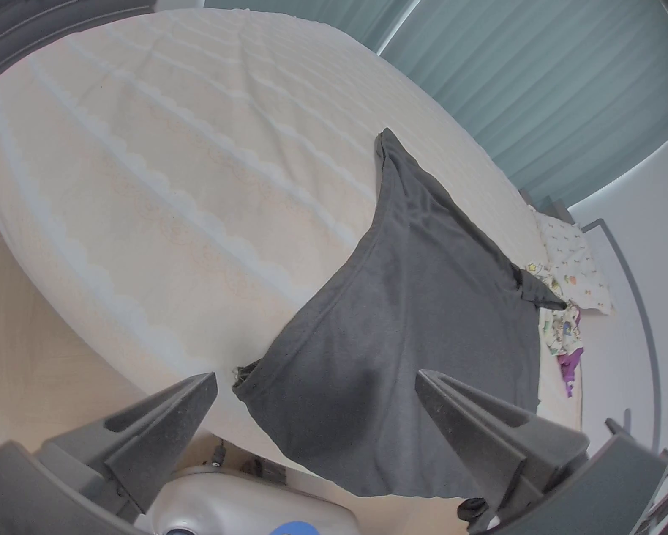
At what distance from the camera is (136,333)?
9.1 centimetres

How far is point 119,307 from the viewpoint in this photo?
0.090m

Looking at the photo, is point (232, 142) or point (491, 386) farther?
point (491, 386)

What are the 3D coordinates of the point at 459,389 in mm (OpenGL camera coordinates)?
(48, -45, -70)

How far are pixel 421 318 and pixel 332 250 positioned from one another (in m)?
0.107

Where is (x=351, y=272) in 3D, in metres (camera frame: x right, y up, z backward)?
(0.014, -0.004, -0.174)

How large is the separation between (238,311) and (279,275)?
3.8cm

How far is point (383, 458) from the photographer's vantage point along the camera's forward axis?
0.418 feet

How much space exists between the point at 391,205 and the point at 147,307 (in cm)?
24.4

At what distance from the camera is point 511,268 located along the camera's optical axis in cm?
40.1

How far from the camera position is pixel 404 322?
18.5 centimetres

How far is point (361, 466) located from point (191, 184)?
0.239m

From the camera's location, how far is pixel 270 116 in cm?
21.7

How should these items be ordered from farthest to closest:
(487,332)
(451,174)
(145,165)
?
(451,174)
(487,332)
(145,165)

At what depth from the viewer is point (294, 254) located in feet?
0.529

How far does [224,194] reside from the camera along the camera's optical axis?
151 millimetres

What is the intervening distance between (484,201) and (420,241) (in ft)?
1.380

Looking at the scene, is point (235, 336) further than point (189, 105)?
No

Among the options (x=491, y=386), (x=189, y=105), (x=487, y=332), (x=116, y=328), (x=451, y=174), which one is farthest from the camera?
(x=451, y=174)

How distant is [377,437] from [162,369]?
0.147m

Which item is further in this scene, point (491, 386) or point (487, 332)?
point (487, 332)

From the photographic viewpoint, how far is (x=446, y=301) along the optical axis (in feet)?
0.770

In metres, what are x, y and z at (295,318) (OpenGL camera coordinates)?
(-0.025, -0.033, -0.137)
